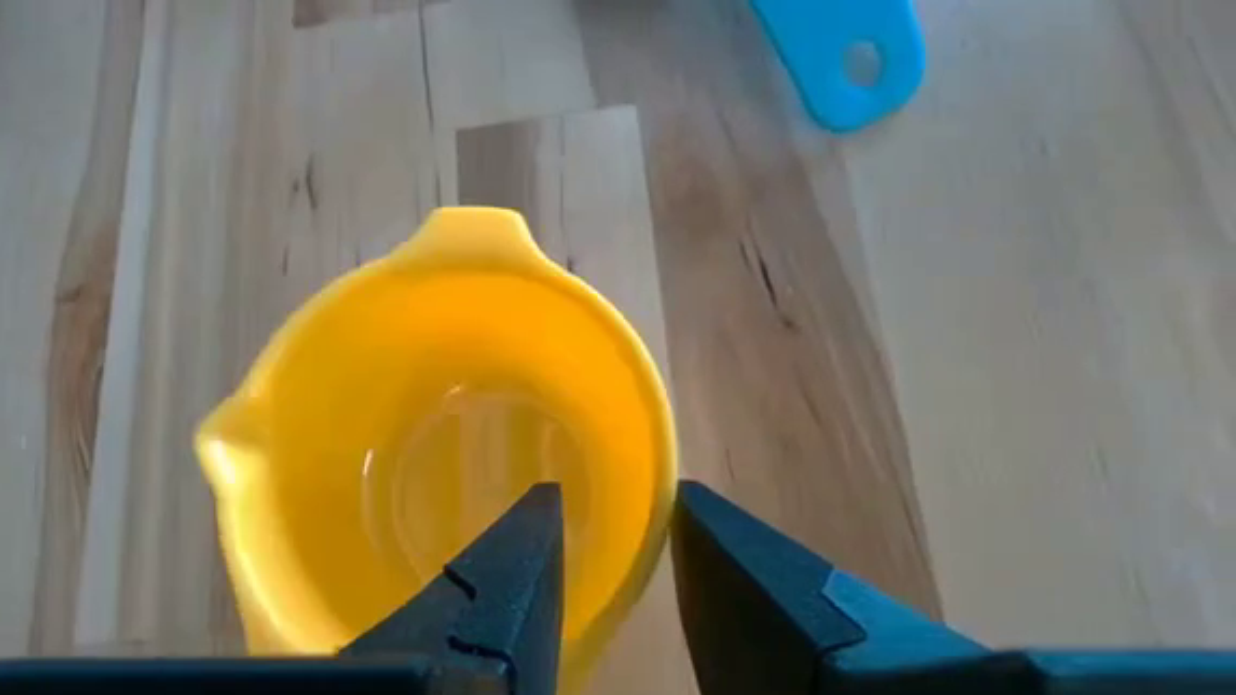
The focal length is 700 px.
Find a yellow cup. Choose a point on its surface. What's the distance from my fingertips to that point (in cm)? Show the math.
Where the fingertips would meet: at (627, 509), depth ≈ 10.9 cm
Yellow cup: at (451, 385), depth ≈ 13.8 cm
Forward = object depth - fingertip depth = 13.8 - 10.9 = 2.9 cm
Right of the fingertips ≈ -3.2 cm
Down from the fingertips ≈ -1.9 cm
Straight-line distance = sqrt(forward^2 + right^2 + down^2) = sqrt(2.9^2 + (-3.2)^2 + (-1.9)^2) = 4.7 cm
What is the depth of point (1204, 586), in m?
0.125
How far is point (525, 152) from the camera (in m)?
0.168
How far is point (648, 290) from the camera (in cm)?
15.4
